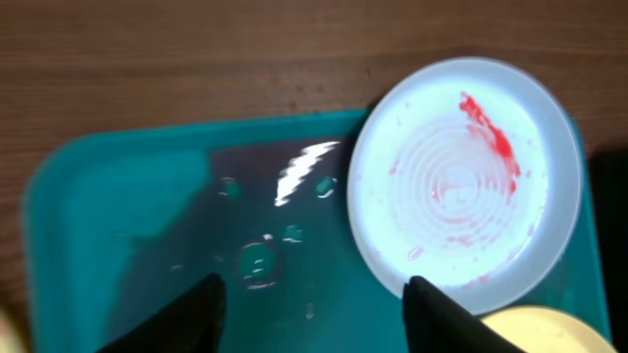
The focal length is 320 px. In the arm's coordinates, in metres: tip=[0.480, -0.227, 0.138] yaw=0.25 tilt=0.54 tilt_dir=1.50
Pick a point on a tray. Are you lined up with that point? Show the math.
Tray: pixel (153, 210)
Going straight down, the gripper lands at: (278, 233)
Error right in the picture: about -0.087 m
Error up in the picture: about 0.017 m
Picture right, in the arm's axes = (cos(yaw), sin(yaw)) = (cos(0.25), sin(0.25)) = (0.969, 0.247)
Picture up, in the arm's axes = (-sin(yaw), cos(yaw)) = (-0.247, 0.969)
Move = error right * picture right + error up * picture up = -0.087 * (0.969, 0.247) + 0.017 * (-0.247, 0.969) = (-0.089, -0.005) m
Target = tip + move = (0.480, -0.227) + (-0.089, -0.005) = (0.391, -0.232) m
Distance to move = sqrt((-0.089)^2 + (-0.005)^2) = 0.089 m
Lined up (within 0.02 m)? 0.089 >= 0.02, so no
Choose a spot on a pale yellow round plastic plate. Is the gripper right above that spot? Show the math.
Pale yellow round plastic plate: pixel (540, 328)
Going straight down, the gripper lands at: (278, 233)
Error right in the picture: about 0.211 m
Error up in the picture: about -0.079 m
Picture right, in the arm's axes = (cos(yaw), sin(yaw)) = (cos(0.25), sin(0.25)) = (0.969, 0.247)
Picture up, in the arm's axes = (-sin(yaw), cos(yaw)) = (-0.247, 0.969)
Move = error right * picture right + error up * picture up = 0.211 * (0.969, 0.247) + (-0.079) * (-0.247, 0.969) = (0.224, -0.024) m
Target = tip + move = (0.480, -0.227) + (0.224, -0.024) = (0.704, -0.251) m
Distance to move = sqrt(0.224^2 + (-0.024)^2) = 0.225 m
Lined up (within 0.02 m)? 0.225 >= 0.02, so no
